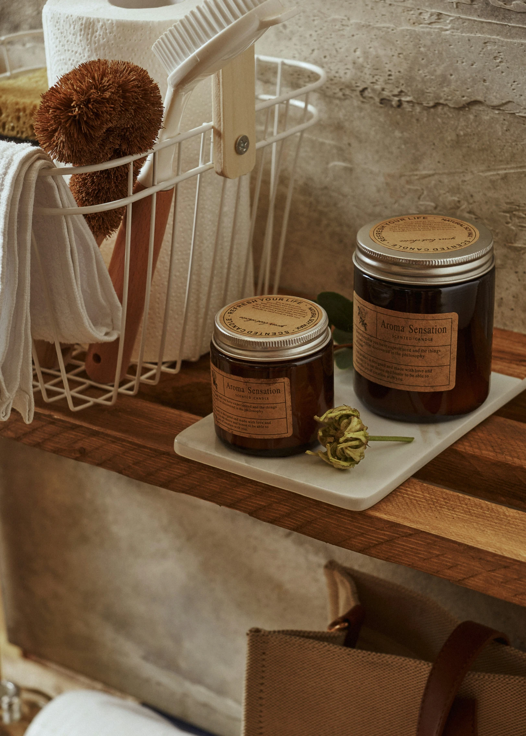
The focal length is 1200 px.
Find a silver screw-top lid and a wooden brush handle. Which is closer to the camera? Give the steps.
Silver screw-top lid: pixel (424, 249), depth ~ 70.2 cm
Wooden brush handle: pixel (136, 282), depth ~ 77.6 cm
Comparison: 70.2 < 77.6
Closer: silver screw-top lid
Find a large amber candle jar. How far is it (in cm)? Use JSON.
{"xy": [424, 316], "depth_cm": 69.2}
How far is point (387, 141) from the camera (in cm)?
86.2
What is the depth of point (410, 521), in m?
0.67
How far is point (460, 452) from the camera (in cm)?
73.9
